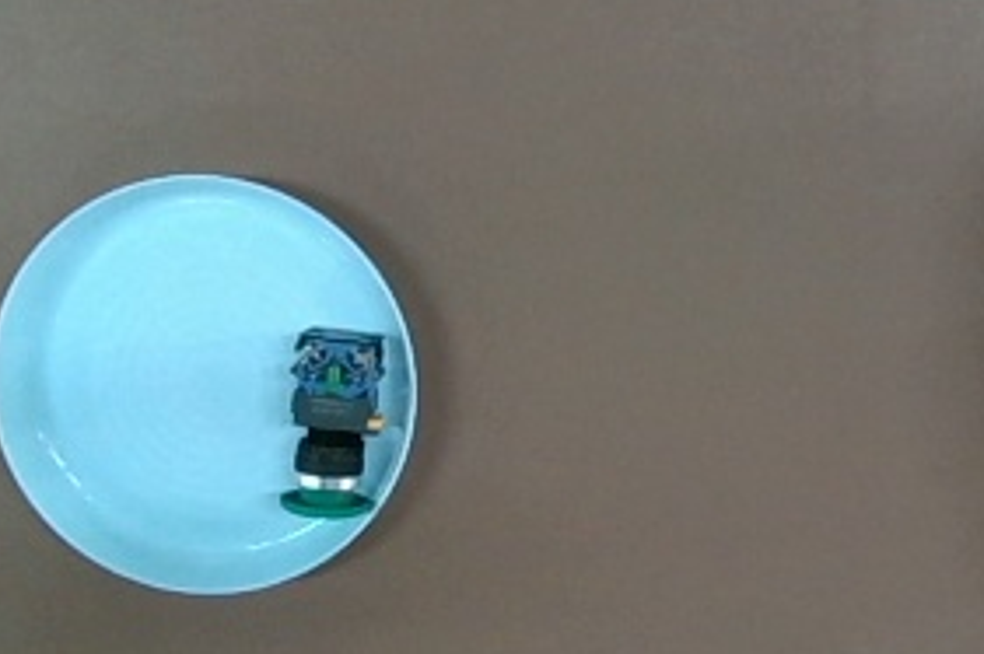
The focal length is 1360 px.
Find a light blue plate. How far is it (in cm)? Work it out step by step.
Pixel: (152, 313)
Opposite edges: (203, 176), (203, 592)
Apparent size = 592 - 176 = 416 px
Actual size ~ 18.3 cm
Depth = focal length * actual size / apparent size = 1360 * 18.3 / 416 = 59.8 cm
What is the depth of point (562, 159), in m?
0.591
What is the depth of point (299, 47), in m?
0.586
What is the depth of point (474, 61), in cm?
58.7
